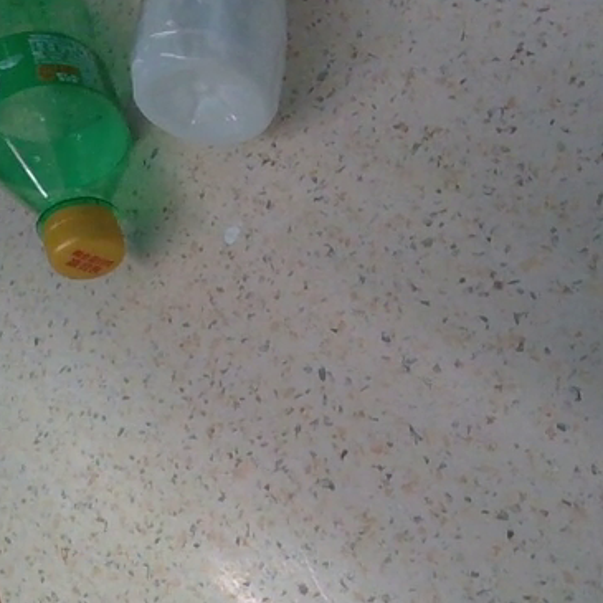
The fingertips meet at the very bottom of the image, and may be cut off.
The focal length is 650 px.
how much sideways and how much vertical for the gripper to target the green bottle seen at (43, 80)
The horizontal and vertical correction to target the green bottle seen at (43, 80) is 10.5 centimetres to the left and 5.9 centimetres up.

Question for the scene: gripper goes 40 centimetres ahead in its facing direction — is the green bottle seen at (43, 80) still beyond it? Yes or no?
no

